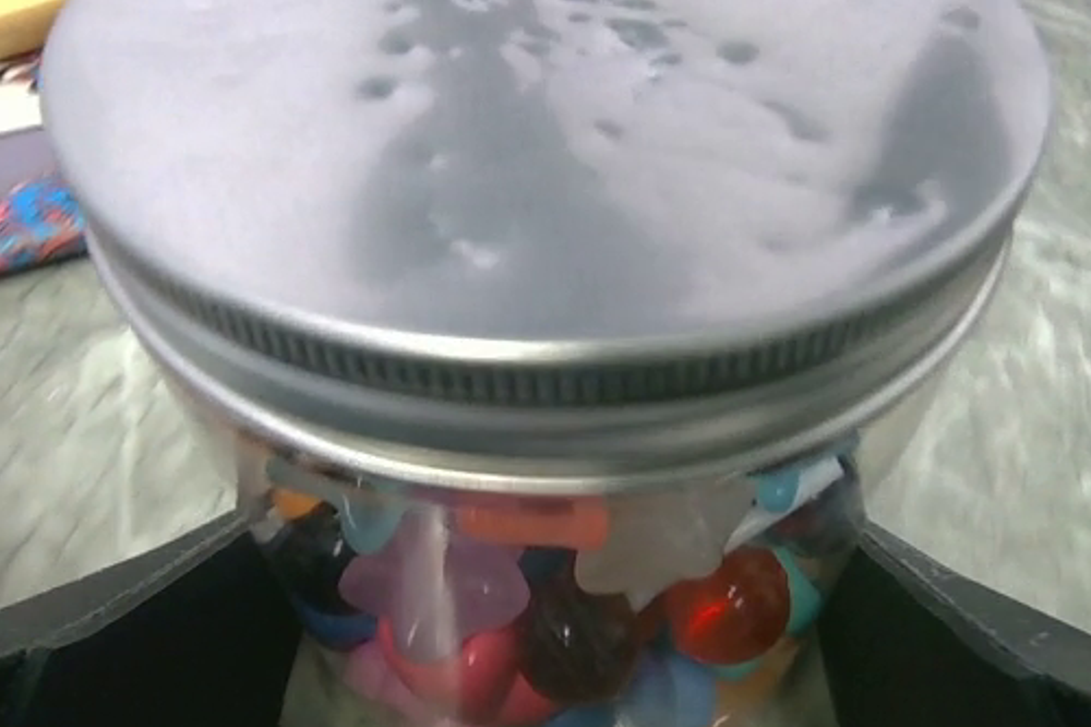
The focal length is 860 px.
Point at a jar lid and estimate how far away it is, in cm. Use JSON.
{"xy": [507, 186], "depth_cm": 6.0}
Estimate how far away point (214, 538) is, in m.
0.116
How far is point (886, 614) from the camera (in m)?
0.110
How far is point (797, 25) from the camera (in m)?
0.072
